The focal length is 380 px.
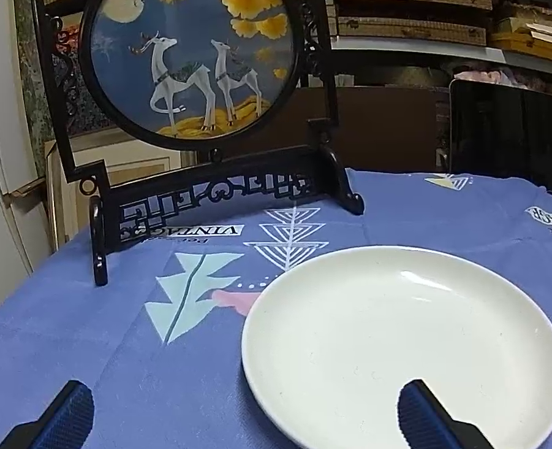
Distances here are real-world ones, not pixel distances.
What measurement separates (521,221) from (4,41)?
1667mm

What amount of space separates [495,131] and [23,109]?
1.723 metres

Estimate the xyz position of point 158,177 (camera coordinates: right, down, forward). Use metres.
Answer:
(-0.155, -0.066, 0.487)

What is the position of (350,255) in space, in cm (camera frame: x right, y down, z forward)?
(7.3, 2.9, 36.4)

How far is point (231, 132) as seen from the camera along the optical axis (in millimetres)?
506

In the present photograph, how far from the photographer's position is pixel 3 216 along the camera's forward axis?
1146 mm

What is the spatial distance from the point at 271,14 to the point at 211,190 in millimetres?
271

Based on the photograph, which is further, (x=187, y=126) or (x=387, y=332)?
(x=187, y=126)

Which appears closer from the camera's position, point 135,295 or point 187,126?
point 135,295

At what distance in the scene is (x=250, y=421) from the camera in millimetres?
228

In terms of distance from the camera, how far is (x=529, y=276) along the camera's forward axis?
0.361 m

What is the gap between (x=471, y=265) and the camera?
33.2 cm

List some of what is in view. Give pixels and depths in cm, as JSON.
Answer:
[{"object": "empty white plate", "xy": [404, 356], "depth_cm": 26.9}]

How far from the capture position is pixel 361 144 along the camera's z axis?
4.042ft

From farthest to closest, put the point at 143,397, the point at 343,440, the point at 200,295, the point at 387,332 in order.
the point at 200,295 → the point at 387,332 → the point at 143,397 → the point at 343,440

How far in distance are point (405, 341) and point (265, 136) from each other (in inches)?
42.12

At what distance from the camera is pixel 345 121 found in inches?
47.89

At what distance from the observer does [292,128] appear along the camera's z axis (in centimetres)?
125.0
